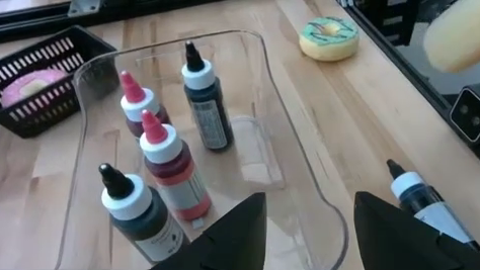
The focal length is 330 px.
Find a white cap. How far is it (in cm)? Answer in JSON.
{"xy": [126, 208], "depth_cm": 20.6}
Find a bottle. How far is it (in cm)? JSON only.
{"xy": [203, 88], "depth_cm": 29.6}
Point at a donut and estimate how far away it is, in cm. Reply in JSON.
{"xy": [328, 40], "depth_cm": 43.4}
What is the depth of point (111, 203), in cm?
20.6
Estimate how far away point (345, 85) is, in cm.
41.7
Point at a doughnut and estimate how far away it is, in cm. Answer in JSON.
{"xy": [31, 82], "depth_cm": 40.7}
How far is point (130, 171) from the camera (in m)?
0.346
